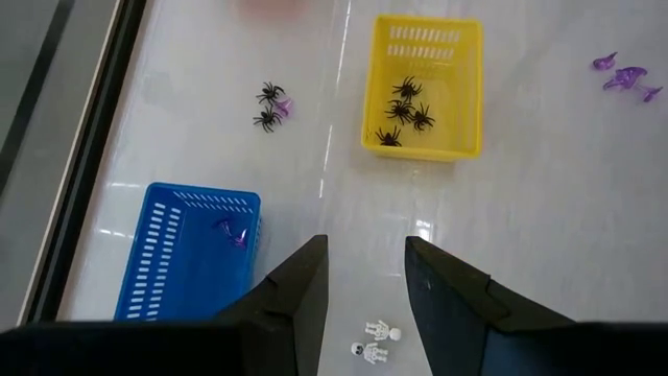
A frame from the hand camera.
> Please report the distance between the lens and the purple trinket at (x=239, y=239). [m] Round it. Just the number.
0.36
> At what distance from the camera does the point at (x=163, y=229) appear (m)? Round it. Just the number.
0.35
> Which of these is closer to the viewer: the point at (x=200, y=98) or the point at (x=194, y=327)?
point at (x=194, y=327)
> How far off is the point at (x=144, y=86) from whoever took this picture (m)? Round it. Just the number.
0.42
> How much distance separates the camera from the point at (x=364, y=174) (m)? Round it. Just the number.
0.38
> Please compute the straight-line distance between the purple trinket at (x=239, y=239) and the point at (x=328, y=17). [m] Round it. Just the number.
0.30
